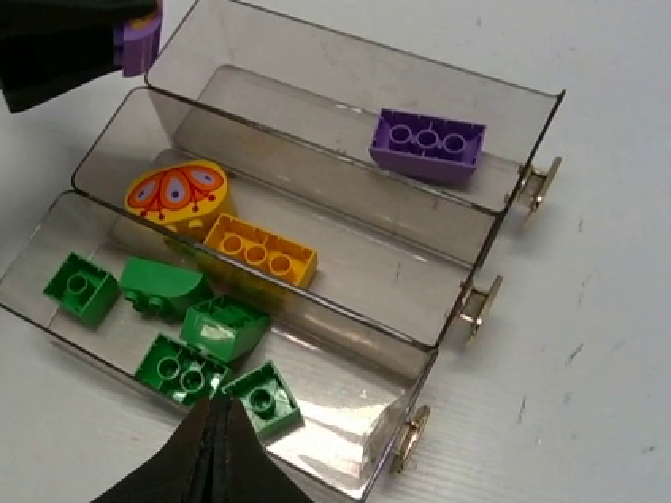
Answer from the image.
**From the camera's view, would pushing the small green brick at pixel column 84, row 289 on its right side make it slide toward the purple brick at pixel column 438, row 149?
a: no
b: yes**
a

**Which side of the purple brick at pixel column 438, row 149, left or right in the camera view, faces away from the small green brick at pixel column 84, row 289?
a: left
b: right**
b

